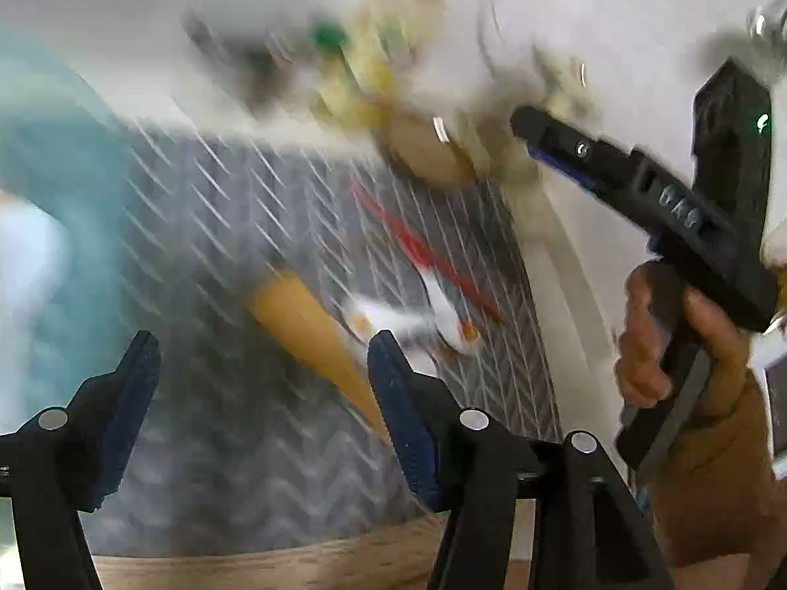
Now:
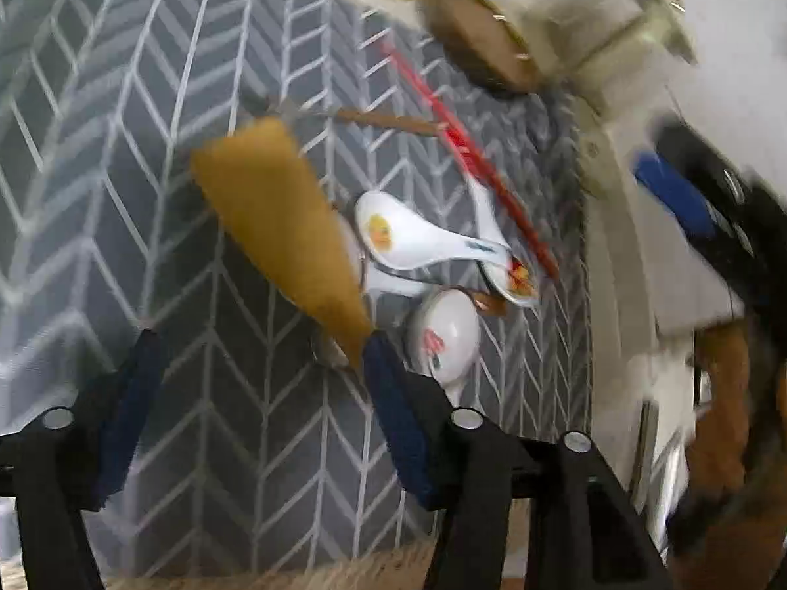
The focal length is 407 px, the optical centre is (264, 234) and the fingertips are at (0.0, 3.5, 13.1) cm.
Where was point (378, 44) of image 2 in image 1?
[344, 184]
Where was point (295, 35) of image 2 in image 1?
[284, 192]
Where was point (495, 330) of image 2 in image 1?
[457, 370]
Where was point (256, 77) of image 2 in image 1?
[265, 230]
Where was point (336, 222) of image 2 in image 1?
[331, 323]
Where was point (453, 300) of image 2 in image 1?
[419, 357]
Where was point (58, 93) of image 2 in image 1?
[146, 262]
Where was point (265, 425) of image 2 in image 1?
[309, 445]
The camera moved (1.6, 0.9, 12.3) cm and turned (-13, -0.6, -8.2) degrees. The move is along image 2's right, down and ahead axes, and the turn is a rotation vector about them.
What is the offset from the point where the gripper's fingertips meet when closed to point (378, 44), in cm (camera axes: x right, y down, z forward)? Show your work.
Match in image 1: (344, 184)
Lens distortion: too large to triangulate
Depth by eye ≈ 26.5 cm
Right of the camera ≈ 8.3 cm
Down from the camera ≈ -13.9 cm
Offset = (right, down, depth) − fingertips = (8.3, -13.9, 26.5) − (0.0, 3.5, 13.1) = (8.3, -17.4, 13.4) cm
Between the fingers? no
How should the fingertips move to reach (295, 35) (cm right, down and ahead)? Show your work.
Match in image 1: (284, 192)
Lens distortion: too large to triangulate
Depth by eye ≈ 23.5 cm
Right of the camera ≈ 1.9 cm
Down from the camera ≈ -12.6 cm
Offset = (right, down, depth) − fingertips = (1.9, -12.6, 23.5) − (0.0, 3.5, 13.1) = (1.9, -16.1, 10.4) cm
Between the fingers? no
